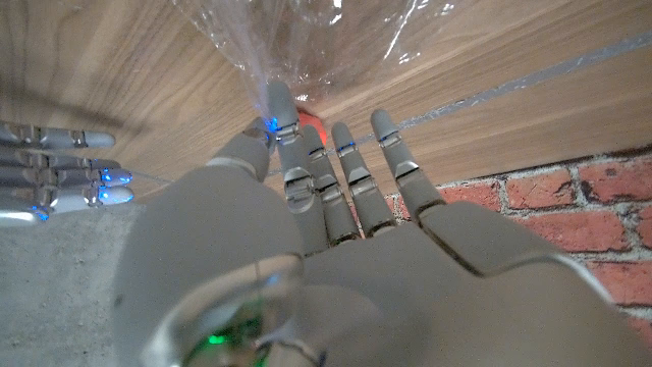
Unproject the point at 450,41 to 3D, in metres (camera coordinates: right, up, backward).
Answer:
(0.103, 0.108, -0.180)

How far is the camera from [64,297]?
1.537 feet

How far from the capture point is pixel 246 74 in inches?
7.77

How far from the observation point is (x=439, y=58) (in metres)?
0.20

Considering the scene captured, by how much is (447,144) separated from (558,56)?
0.469ft

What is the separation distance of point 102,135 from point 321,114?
0.23 metres

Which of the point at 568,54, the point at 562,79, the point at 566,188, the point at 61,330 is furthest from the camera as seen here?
the point at 61,330

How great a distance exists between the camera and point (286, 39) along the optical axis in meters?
0.17

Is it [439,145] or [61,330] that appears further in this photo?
[61,330]

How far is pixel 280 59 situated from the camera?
18.9 cm

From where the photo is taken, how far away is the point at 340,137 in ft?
0.51

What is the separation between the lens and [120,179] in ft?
0.75

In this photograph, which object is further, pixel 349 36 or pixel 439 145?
pixel 439 145

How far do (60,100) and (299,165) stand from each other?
11.42 inches

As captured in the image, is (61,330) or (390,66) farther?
(61,330)

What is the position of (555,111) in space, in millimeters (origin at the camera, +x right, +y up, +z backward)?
(273, 83, -263)

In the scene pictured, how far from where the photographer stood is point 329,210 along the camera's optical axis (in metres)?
0.12

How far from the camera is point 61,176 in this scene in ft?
0.68

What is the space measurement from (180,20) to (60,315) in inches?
24.69

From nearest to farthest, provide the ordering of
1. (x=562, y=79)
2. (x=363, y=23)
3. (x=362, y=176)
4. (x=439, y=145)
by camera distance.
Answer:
(x=362, y=176), (x=363, y=23), (x=562, y=79), (x=439, y=145)

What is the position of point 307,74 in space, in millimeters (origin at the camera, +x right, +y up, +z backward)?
(-13, 96, -207)

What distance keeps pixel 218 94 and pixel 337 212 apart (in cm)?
18.8

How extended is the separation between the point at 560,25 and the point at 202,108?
1.061 ft
